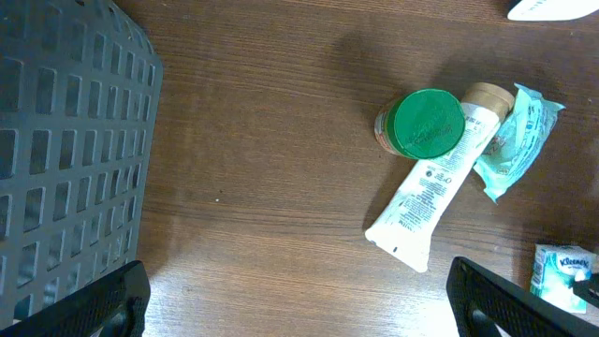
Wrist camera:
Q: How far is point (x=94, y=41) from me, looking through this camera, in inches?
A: 8.3 inches.
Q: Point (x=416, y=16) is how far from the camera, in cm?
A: 34.7 centimeters.
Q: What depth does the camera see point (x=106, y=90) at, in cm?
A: 23.7 centimeters.
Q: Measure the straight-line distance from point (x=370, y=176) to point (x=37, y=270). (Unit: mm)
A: 312 millimeters.
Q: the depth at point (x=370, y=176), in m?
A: 0.367 meters.
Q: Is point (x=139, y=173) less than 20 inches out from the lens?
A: Yes.
